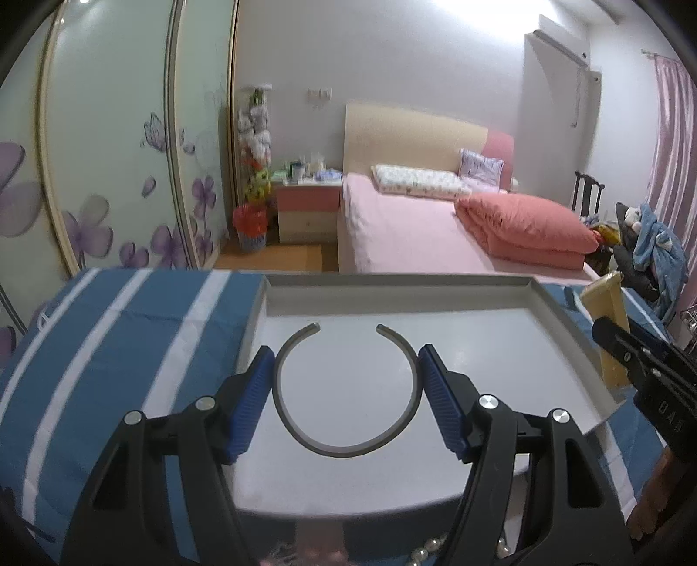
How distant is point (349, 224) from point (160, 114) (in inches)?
44.09

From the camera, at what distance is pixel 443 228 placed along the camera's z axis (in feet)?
4.069

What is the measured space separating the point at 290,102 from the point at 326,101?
0.269 meters

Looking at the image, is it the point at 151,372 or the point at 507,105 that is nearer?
the point at 151,372

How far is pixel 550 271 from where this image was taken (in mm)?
1012

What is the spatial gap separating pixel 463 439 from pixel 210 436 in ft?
0.236

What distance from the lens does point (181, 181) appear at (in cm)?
111.5

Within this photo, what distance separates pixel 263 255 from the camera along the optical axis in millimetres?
1781

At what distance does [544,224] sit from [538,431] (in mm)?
1238

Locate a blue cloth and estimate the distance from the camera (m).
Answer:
[130, 330], 0.212 m

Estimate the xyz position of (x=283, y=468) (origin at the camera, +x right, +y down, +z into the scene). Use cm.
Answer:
(-4.0, 11.5, 13.5)

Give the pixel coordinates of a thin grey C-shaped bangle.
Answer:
(348, 450)

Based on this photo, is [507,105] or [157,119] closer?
[157,119]

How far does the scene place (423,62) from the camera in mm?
1455

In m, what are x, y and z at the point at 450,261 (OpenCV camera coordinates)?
(0.401, -0.089, 0.995)

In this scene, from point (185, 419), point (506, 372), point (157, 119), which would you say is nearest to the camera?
point (185, 419)

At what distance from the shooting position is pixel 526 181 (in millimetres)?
1995

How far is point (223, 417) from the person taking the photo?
0.218ft

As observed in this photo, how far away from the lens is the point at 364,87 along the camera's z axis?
1.588m

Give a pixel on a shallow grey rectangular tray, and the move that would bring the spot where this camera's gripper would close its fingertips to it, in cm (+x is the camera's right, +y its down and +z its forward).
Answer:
[392, 300], offset (4.5, -1.9, 13.4)
